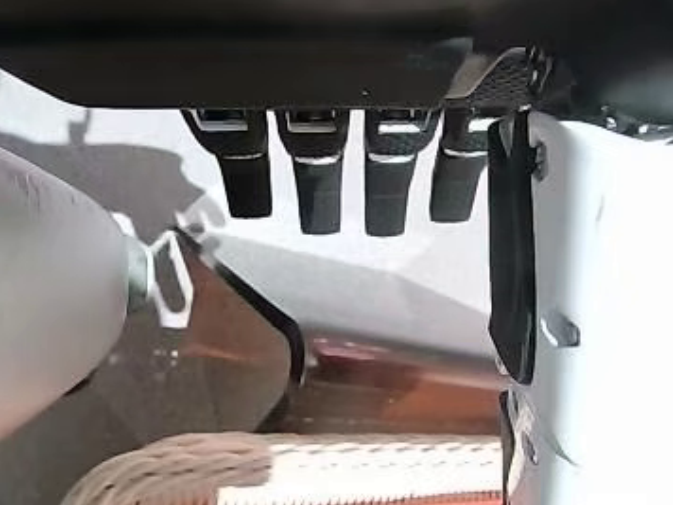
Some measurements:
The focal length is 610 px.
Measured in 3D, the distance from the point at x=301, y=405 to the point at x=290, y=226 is 0.389 m.
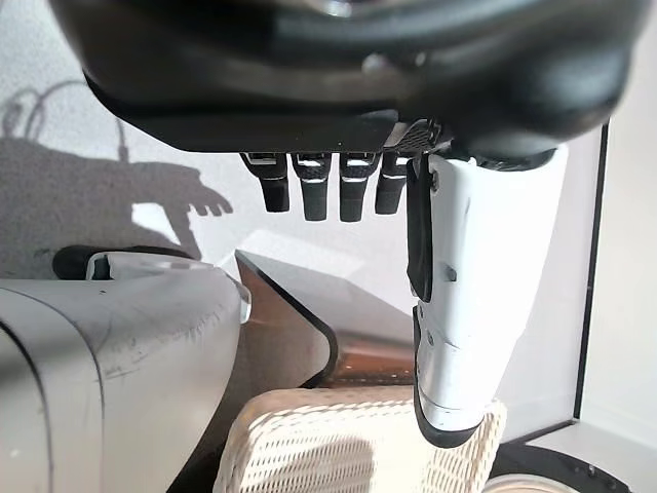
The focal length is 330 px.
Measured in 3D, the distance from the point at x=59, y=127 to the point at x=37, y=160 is 0.052 m.
